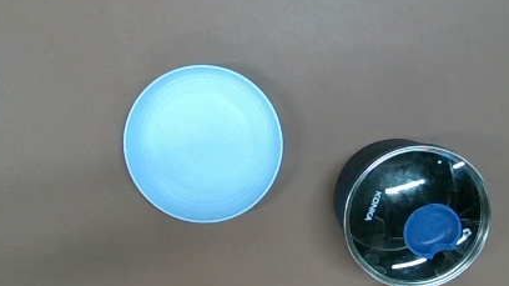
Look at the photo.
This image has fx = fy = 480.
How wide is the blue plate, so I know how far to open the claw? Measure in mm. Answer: 200 mm
